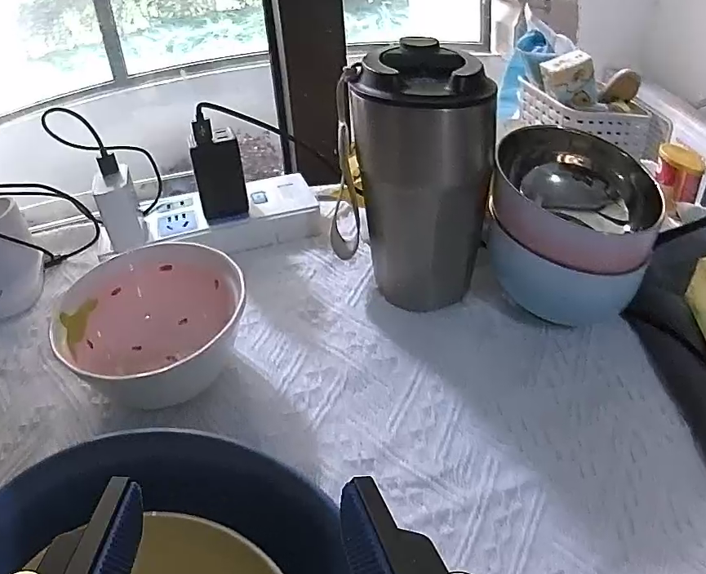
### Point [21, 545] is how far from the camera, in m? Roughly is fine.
0.14 meters

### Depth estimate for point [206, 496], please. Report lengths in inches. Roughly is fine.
7 inches

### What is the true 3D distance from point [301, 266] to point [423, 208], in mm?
125 millimeters

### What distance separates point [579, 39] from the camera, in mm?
1872 millimeters

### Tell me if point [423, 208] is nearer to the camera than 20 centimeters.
Nope

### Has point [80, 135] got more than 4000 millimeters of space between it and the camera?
Nope

